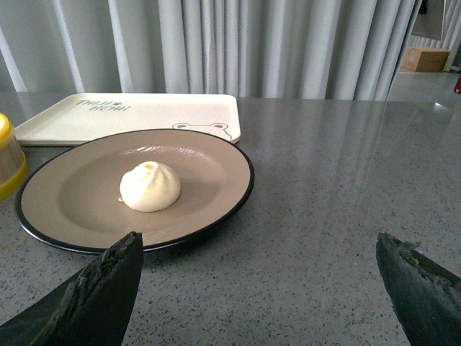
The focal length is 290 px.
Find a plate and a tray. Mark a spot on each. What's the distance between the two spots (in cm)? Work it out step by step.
Plate: pixel (73, 195), depth ≈ 28.7 cm
Tray: pixel (130, 116), depth ≈ 58.5 cm
Offset across the image ≈ 14.9 cm
Depth offset = 58.5 - 28.7 = 29.8 cm
Straight-line distance = √(offset across the image² + depth offset²) = √(14.9² + 29.8²) = 33.3 cm
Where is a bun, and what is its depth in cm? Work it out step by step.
Position in the image: (150, 186)
Edges: (119, 187), (180, 187)
Apparent size = 180 - 119 = 61 px
Real size ≈ 5.8 cm
Depth = focal length · real size / apparent size = 290 · 5.8 / 61 = 27.6 cm
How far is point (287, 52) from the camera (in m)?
0.672
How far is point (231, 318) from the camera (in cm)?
20.7
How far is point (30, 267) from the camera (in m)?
0.246
